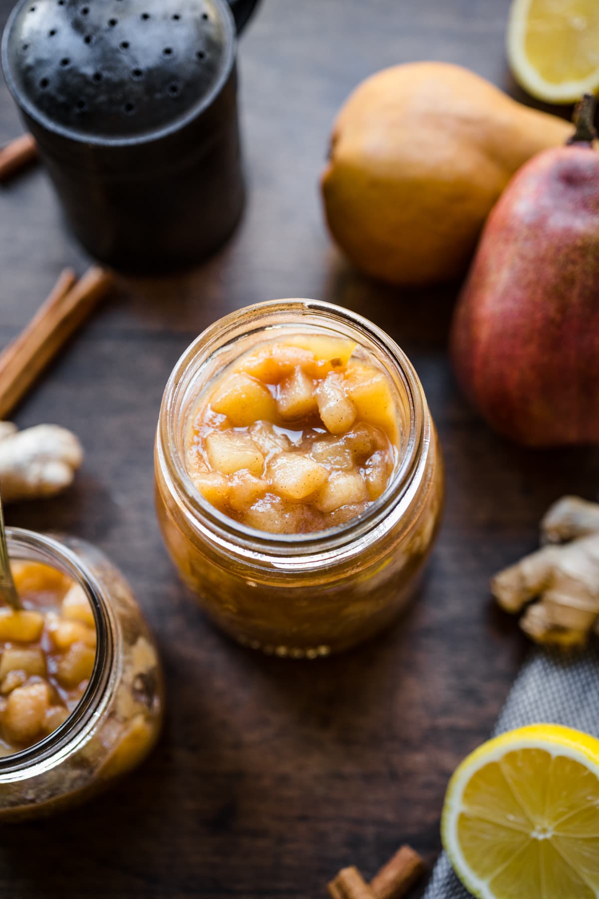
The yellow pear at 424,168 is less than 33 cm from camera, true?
no
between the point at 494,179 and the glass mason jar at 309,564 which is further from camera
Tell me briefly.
The point at 494,179 is deeper.
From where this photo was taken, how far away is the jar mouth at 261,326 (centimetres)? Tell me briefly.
Roughly 37.2 cm from the viewpoint.
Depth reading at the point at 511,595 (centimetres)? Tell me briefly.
The camera is 41.8 cm from the point at 511,595.
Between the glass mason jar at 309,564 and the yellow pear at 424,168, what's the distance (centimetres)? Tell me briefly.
Around 14.9 cm, point to point.
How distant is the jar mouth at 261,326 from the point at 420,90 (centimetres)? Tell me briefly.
10.7 cm or so.
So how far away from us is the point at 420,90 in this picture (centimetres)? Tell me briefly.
Estimated at 42.1 cm.
